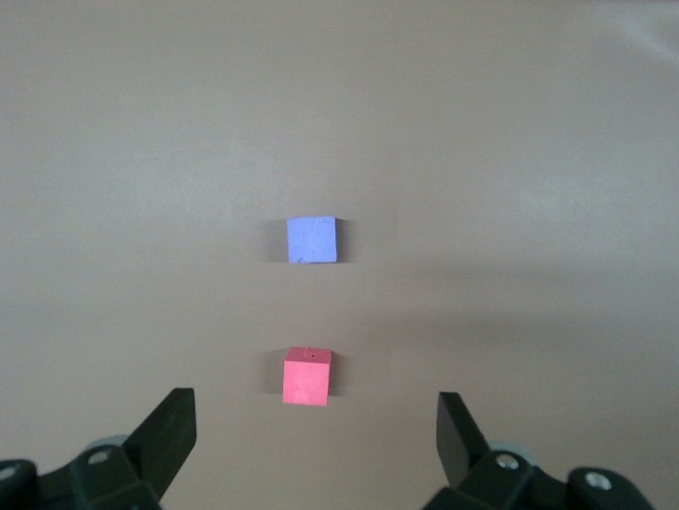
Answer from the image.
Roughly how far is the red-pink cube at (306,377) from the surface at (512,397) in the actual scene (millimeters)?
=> 312 millimeters
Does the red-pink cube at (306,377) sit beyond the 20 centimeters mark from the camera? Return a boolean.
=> True
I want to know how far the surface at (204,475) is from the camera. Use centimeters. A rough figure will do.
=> 63 centimeters
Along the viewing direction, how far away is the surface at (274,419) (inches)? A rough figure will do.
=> 24 inches
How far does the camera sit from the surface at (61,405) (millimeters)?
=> 619 millimeters
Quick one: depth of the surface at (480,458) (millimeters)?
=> 113 millimeters
